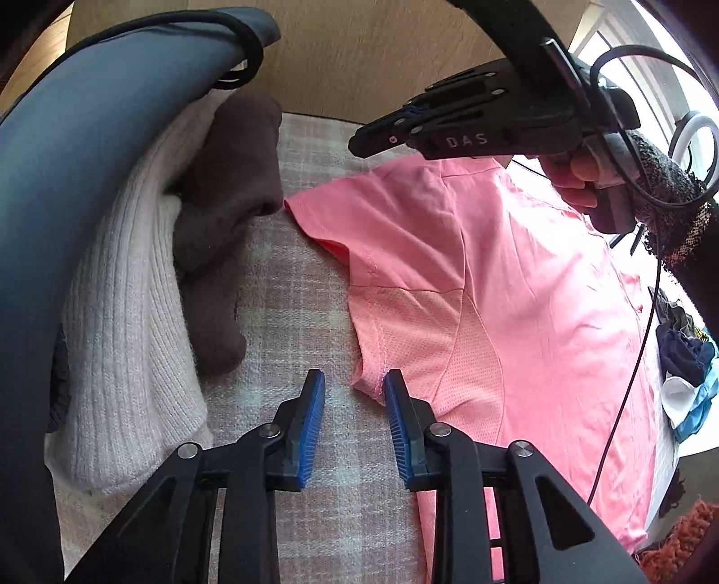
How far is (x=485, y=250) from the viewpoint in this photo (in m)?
0.181

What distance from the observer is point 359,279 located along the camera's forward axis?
0.500 feet

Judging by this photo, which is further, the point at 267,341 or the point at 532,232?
the point at 532,232

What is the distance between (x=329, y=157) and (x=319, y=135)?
3.8 centimetres

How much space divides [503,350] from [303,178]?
7.33 inches

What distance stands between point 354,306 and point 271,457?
0.309ft

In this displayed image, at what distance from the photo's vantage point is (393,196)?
0.181 metres

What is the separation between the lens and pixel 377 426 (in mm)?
132

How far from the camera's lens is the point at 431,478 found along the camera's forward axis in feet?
0.205

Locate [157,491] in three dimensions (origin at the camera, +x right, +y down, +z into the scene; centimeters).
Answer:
(-5.1, 4.9, 4.5)

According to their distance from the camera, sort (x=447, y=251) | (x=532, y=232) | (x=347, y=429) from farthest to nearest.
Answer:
(x=532, y=232)
(x=447, y=251)
(x=347, y=429)

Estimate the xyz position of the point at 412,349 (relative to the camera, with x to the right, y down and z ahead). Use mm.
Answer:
(29, 24, 140)

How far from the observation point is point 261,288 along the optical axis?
14.0 centimetres

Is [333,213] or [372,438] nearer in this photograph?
[372,438]

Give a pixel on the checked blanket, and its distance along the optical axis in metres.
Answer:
[287,341], 0.134 metres

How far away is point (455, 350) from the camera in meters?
0.144

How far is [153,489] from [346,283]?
0.439 feet

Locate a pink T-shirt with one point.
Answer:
(517, 287)

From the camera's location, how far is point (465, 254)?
17.1 centimetres
